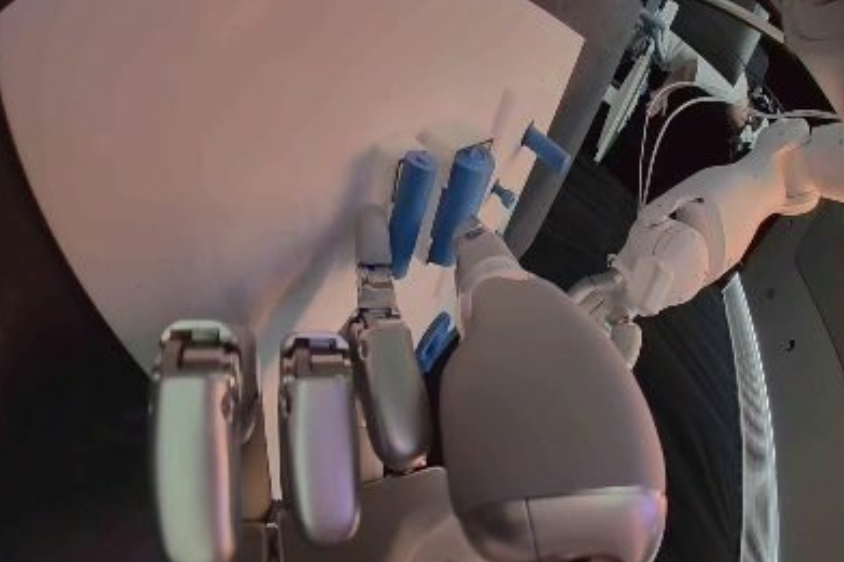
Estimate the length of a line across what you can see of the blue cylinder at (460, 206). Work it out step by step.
Physical span ≈ 2.1 cm
Edges: (440, 198), (476, 212)
Span in pixels = sqrt((476 - 440)^2 + (212 - 198)^2) = 39 px
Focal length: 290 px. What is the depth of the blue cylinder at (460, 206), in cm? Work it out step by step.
Depth = focal length * physical span / span in pixels = 290 * 2.1 / 39 = 15.6 cm
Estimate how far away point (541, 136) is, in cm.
22.9
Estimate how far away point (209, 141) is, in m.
0.063
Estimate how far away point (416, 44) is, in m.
0.102
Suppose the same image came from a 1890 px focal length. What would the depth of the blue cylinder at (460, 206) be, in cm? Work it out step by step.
Depth = focal length * physical span / span in pixels = 1890 * 2.1 / 39 = 101.8 cm
